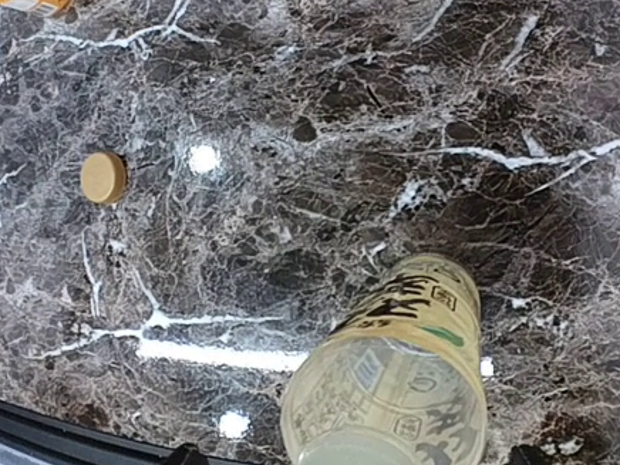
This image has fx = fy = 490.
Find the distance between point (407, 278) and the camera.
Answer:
Approx. 206 mm.
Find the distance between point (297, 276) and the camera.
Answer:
Approx. 317 mm.
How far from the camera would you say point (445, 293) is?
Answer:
Approx. 187 mm.
